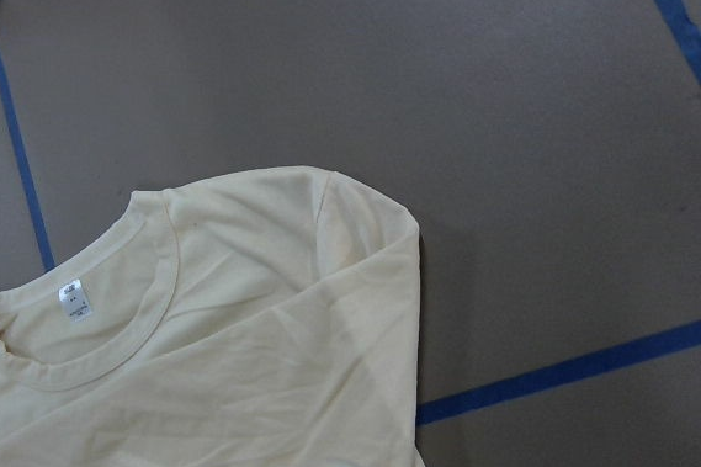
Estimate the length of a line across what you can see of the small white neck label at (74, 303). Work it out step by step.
True size ≈ 2.6 cm
Endpoints: (67, 284), (81, 319)
Apparent size = √((81 − 67)² + (319 − 284)²) = 38 px
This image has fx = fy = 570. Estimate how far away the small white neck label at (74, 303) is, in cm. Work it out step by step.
Depth = focal length × true size ÷ apparent size = 570 × 2.6 ÷ 38 = 39.0 cm
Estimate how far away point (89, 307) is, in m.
0.377
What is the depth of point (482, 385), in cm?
28.4
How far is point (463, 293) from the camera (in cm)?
29.1
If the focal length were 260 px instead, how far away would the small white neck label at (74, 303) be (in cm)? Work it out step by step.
Depth = focal length × true size ÷ apparent size = 260 × 2.6 ÷ 38 = 17.8 cm
